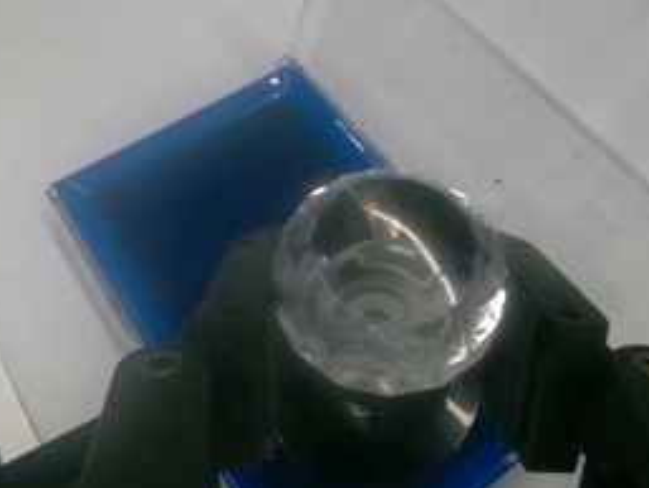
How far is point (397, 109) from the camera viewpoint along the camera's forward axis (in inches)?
7.62

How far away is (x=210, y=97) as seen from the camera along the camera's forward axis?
0.20 metres

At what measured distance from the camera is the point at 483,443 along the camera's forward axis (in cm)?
12.1

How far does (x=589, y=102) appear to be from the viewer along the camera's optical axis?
0.643 ft

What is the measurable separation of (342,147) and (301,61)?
0.06 meters

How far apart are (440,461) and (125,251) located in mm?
98

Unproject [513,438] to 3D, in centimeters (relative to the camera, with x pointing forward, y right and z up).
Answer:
(8.4, 2.9, -3.0)

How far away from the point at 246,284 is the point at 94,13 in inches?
6.94

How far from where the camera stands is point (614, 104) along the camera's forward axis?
0.20m

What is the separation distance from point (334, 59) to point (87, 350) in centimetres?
13.1

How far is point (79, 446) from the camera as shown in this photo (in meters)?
0.07

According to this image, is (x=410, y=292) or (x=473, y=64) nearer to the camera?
(x=410, y=292)

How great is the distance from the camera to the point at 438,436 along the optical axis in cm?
9.8

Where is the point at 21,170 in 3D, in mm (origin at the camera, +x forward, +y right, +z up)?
(180, -99, 24)

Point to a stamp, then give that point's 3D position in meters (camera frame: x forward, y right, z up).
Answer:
[385,274], at (0.091, 0.010, -0.005)

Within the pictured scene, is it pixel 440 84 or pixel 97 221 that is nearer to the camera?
pixel 97 221

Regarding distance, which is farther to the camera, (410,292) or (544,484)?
(544,484)

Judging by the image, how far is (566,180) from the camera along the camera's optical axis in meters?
0.18
